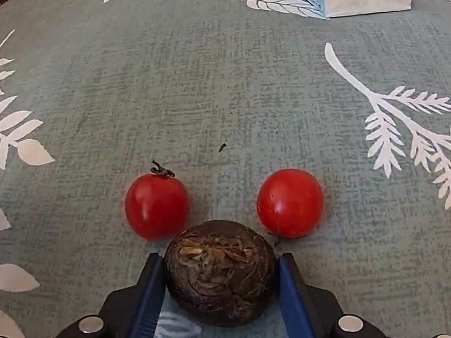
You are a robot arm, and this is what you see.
How far is the dark brown fruit at [220, 265] from where the picture was taken?
Answer:
10.5 cm
What gripper opening do I need for the dark brown fruit at [220, 265]?
Answer:
3.8 cm
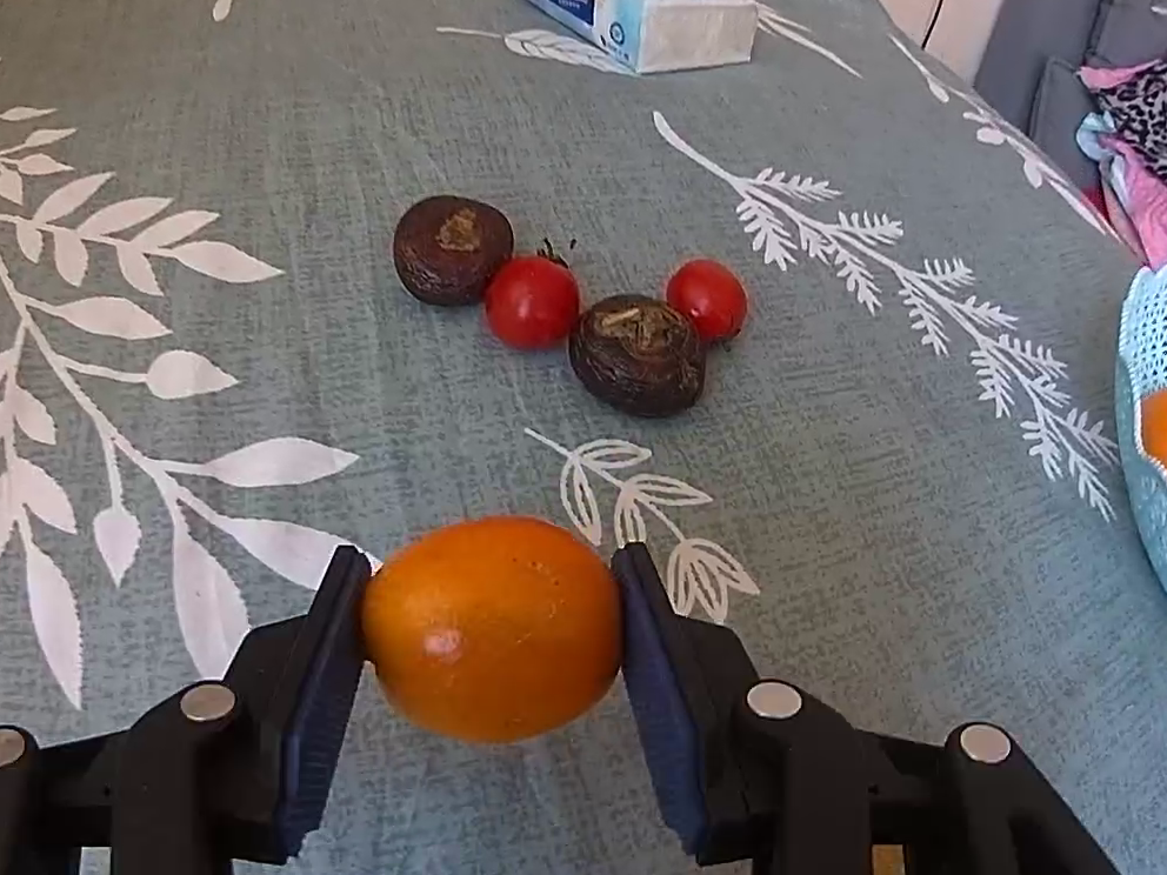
How far is the large orange at [487, 623] from where the picture was taken?
Answer:
9.8 cm
What gripper opening do I need for the brown kiwi-like fruit at [448, 241]?
Answer:
3.7 cm
